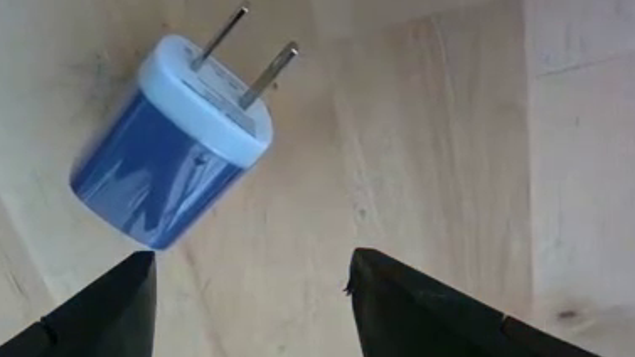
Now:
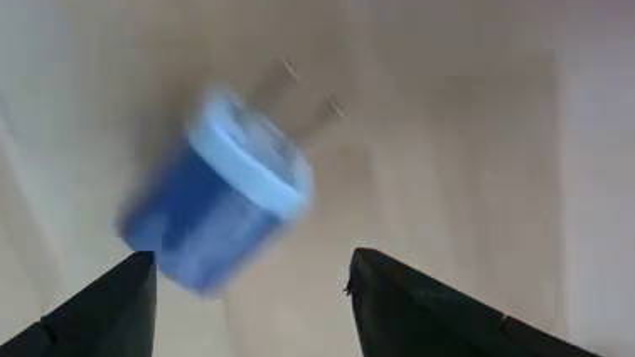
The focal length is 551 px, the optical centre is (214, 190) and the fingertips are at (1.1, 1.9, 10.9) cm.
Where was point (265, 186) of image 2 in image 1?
[222, 133]
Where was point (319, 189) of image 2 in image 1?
[278, 135]
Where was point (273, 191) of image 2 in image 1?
[231, 138]
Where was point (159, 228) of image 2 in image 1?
[112, 181]
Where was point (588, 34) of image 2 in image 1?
out of view
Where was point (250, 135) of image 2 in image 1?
[205, 81]
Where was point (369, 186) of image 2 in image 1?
[331, 132]
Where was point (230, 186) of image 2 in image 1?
[186, 135]
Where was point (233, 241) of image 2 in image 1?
[190, 193]
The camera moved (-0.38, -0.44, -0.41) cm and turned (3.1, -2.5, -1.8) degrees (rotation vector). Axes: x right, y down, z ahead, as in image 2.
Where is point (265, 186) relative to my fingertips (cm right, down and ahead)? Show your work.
Match in image 1: (222, 133)
Lens distortion: small
Without the rotation = (222, 133) rotated by (-3.1, 2.5, 1.8) degrees = (247, 164)
Parallax in y = 164 − 186 = -22 px
Pixels from centre = 164 − 190 = -26 px
Depth = (focal length × move down − pixels from centre × move ahead) / parallax = (551 × (-0.44) − (-26) × (-0.41)) / (-22) = (-242.44 − 10.66) / (-22) = -253.1 / (-22) = 11.5 cm
Right of the camera = (x − centre x) × depth / focal length = (265 − 214) × 11.5 / 551 = 1.1 cm
Down from the camera = (y − centre y) × depth / focal length = (186 − 190) × 11.5 / 551 = -0.1 cm
From the fingertips = (right, down, depth) − fingertips = (1.1, -0.1, 11.5) − (1.1, 1.9, 10.9) = (0.0, -2.0, 0.6) cm
Between the fingers? maybe
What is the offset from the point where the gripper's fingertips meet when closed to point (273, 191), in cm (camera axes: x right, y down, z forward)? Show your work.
Match in image 1: (231, 138)
Lens distortion: small
Without the rotation = (231, 138) rotated by (-3.1, 2.5, 1.8) degrees = (256, 169)
Parallax in y = 169 − 191 = -22 px
Pixels from centre = 169 − 190 = -21 px
Depth = (focal length × move down − pixels from centre × move ahead) / parallax = (551 × (-0.44) − (-21) × (-0.41)) / (-22) = (-242.44 − 8.61) / (-22) = -251.05 / (-22) = 11.4 cm
Right of the camera = (x − centre x) × depth / focal length = (273 − 214) × 11.4 / 551 = 1.2 cm
Down from the camera = (y − centre y) × depth / focal length = (191 − 190) × 11.4 / 551 = 0.0 cm
From the fingertips = (right, down, depth) − fingertips = (1.2, 0.0, 11.4) − (1.1, 1.9, 10.9) = (0.1, -1.9, 0.5) cm
Between the fingers? maybe
